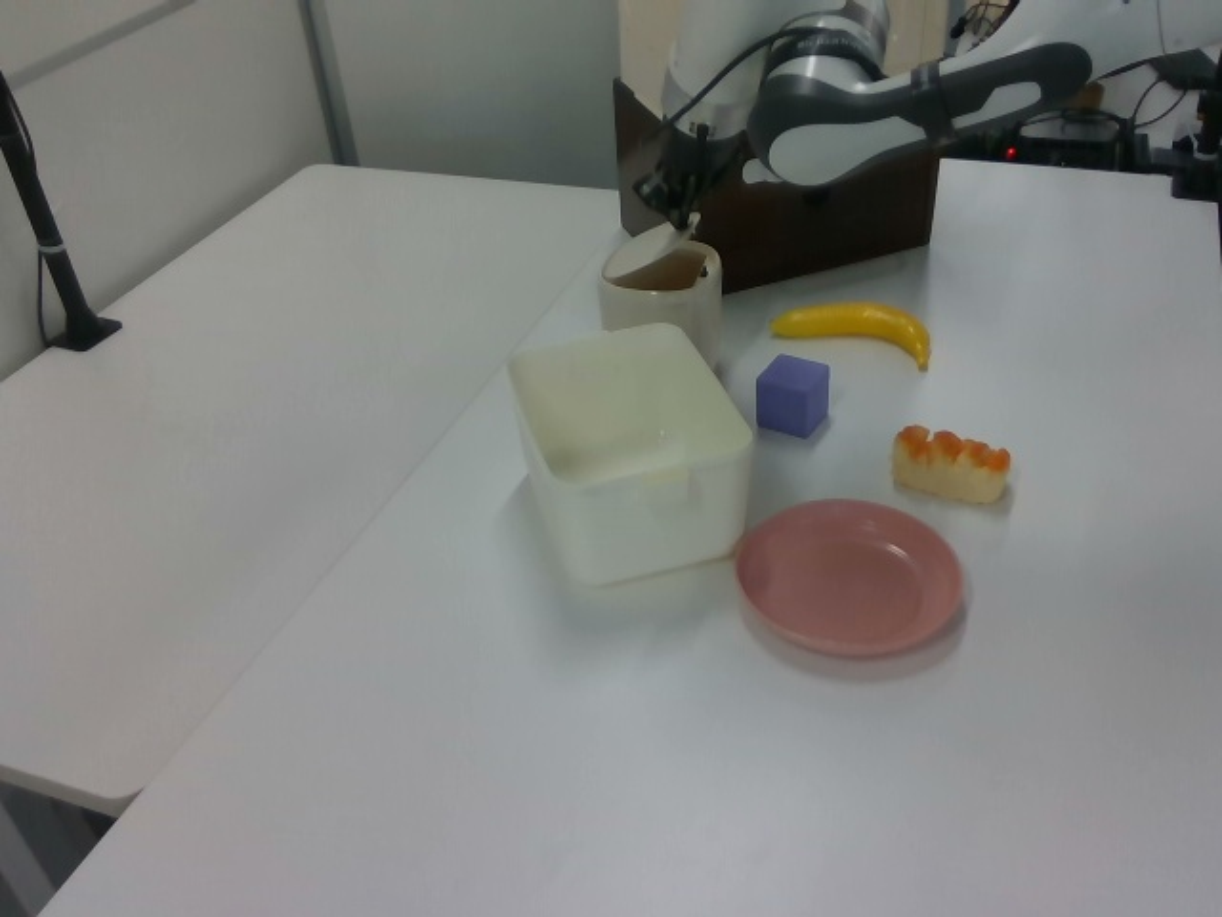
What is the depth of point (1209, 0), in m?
0.81
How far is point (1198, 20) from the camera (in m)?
0.82
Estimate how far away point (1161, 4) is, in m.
0.82
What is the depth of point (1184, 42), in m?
0.84
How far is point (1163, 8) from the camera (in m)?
0.82
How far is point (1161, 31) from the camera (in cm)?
83.4
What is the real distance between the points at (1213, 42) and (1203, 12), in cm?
3.9
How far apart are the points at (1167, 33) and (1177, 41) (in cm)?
1.2
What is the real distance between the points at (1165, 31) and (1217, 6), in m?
0.04
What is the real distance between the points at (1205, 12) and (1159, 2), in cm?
3.1
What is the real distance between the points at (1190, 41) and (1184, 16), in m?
0.03
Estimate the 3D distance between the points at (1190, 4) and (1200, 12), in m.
0.009
